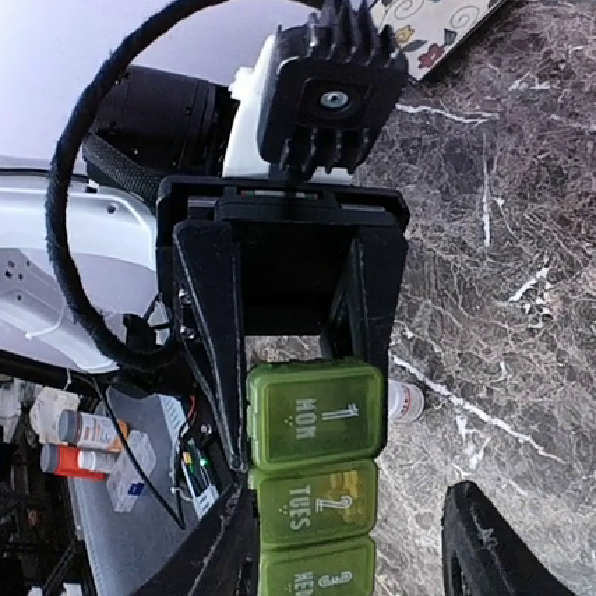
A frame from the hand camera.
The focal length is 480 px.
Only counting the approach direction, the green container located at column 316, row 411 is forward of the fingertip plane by 39 millimeters.
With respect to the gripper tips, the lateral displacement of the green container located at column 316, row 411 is 10 millimeters to the left.
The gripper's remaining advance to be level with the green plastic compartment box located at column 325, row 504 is 27 millimeters.
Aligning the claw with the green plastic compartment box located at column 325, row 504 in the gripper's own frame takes 7 millimeters to the left and 37 millimeters down.
